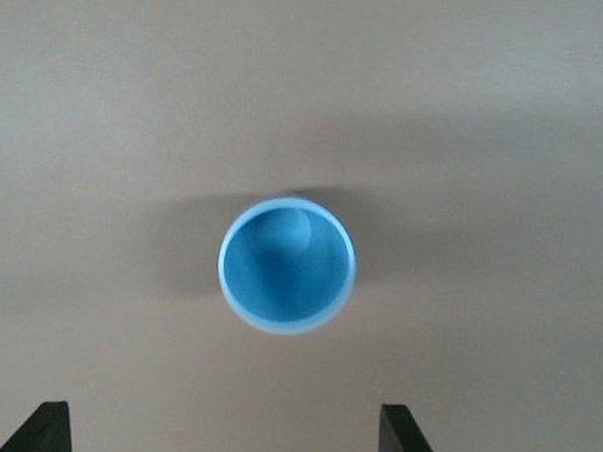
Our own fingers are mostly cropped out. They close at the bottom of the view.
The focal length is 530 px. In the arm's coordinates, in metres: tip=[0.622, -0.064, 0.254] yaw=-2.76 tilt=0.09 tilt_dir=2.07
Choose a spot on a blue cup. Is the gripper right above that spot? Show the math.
Blue cup: at (287, 257)
Where the gripper would land: (237, 303)
Gap right in the image ~ 0.037 m
Gap up in the image ~ 0.003 m
Image right, in the arm's axes = (cos(yaw), sin(yaw)) = (cos(-2.76), sin(-2.76)) = (-0.928, -0.372)
Image up, in the arm's axes = (-sin(yaw), cos(yaw)) = (0.372, -0.928)
Move = gap right * image right + gap up * image up = 0.037 * (-0.928, -0.372) + 0.003 * (0.372, -0.928) = (-0.033, -0.017) m
Goal = tip + move = (0.622, -0.064) + (-0.033, -0.017) = (0.589, -0.081) m
Distance to move = sqrt((-0.033)**2 + (-0.017)**2) = 0.037 m
Lined up (within 0.02 m)? 0.037 >= 0.02, so no
